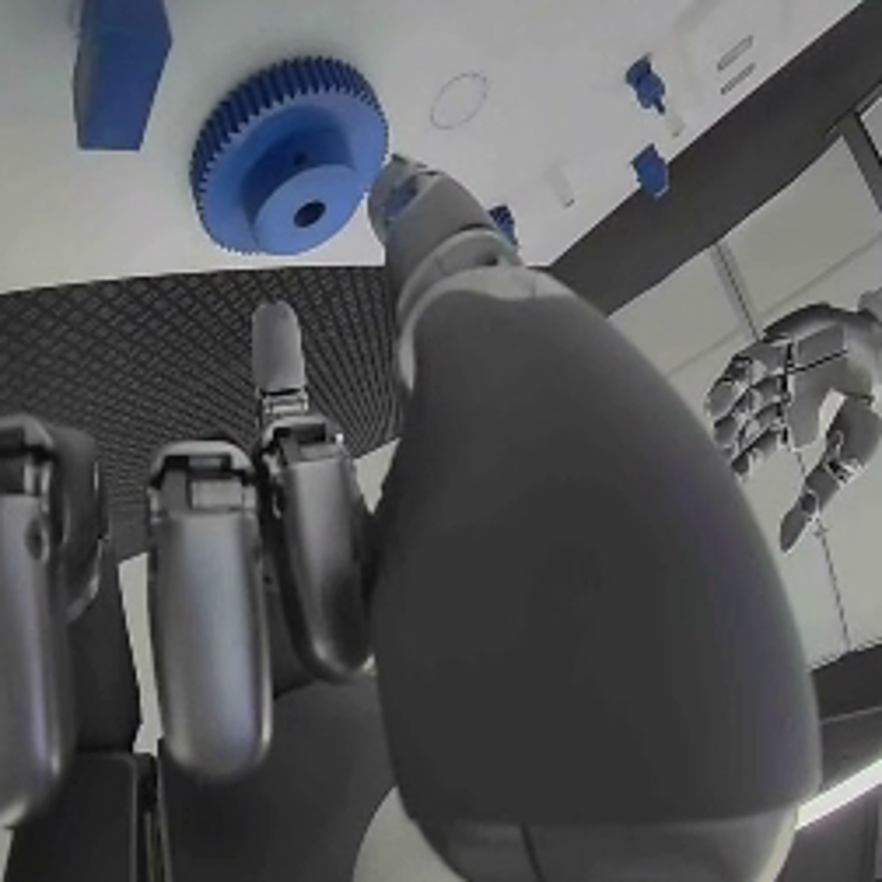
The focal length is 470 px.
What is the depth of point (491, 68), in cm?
15.1
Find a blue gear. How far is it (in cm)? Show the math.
Pixel: (292, 152)
Edges: (235, 251), (338, 60)
Apparent span = √((338 - 235)² + (251 - 60)²) = 217 px
Actual span ≈ 5.6 cm
Depth = focal length · actual span / apparent span = 470 · 5.6 / 217 = 12.1 cm
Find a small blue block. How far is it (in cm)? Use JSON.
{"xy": [117, 40], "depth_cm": 5.9}
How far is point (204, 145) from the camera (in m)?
0.113
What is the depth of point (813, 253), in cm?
104.9
